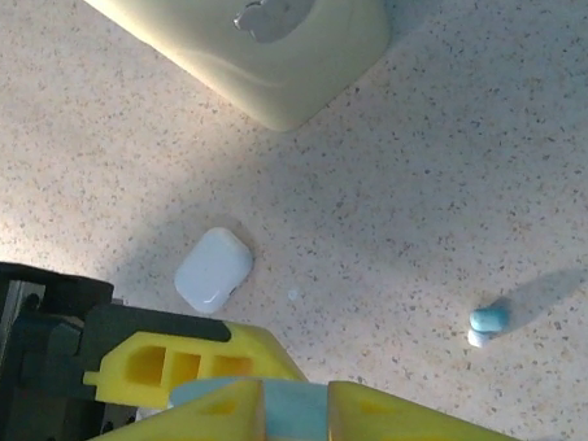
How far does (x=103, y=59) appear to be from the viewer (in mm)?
463

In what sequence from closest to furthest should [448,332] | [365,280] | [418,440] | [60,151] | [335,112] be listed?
[418,440] → [448,332] → [365,280] → [335,112] → [60,151]

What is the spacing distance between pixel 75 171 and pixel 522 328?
0.379 metres

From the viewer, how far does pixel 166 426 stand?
7.2 centimetres

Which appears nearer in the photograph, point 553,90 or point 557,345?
point 557,345

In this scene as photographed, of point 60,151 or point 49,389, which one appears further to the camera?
point 60,151

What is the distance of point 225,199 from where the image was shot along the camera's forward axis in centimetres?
39.2

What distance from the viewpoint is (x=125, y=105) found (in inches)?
17.47

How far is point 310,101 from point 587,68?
0.175 m

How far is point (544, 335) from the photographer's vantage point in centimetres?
29.8

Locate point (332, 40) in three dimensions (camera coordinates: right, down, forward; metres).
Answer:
(0.024, -0.110, 0.309)

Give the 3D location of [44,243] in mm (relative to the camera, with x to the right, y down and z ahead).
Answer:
(-224, 20, 452)

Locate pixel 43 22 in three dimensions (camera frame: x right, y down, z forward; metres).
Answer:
(-0.251, -0.198, 0.502)

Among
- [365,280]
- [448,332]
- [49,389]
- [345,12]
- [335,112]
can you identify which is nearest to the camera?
[49,389]

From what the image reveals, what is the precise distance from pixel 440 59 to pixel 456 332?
0.602ft

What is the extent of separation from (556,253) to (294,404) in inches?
10.15

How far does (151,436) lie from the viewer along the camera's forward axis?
70mm

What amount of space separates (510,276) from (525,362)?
0.051m

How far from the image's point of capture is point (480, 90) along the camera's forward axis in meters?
0.335

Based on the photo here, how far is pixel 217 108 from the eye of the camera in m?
0.408

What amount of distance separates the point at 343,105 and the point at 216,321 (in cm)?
25.9

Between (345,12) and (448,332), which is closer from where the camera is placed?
(345,12)

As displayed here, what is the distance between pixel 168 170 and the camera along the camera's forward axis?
0.416 meters
